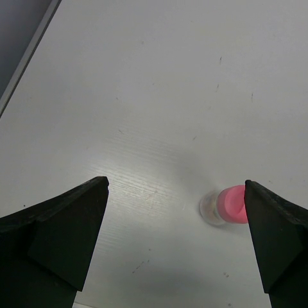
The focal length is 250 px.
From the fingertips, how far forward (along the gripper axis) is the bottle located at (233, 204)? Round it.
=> 5 cm
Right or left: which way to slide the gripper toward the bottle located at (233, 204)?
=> Right
